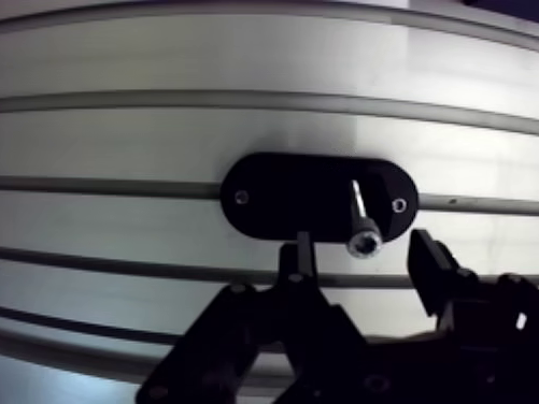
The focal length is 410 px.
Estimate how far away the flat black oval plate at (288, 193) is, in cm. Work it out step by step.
Physical span ~ 10.4 cm
Opposite edges: (220, 193), (418, 204)
Apparent span = sqrt((418 - 220)**2 + (204 - 193)**2) = 198 px
Depth = focal length * physical span / apparent span = 410 * 10.4 / 198 = 21.5 cm
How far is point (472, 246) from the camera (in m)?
0.231
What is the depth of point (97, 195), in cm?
22.1
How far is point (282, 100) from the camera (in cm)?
21.1
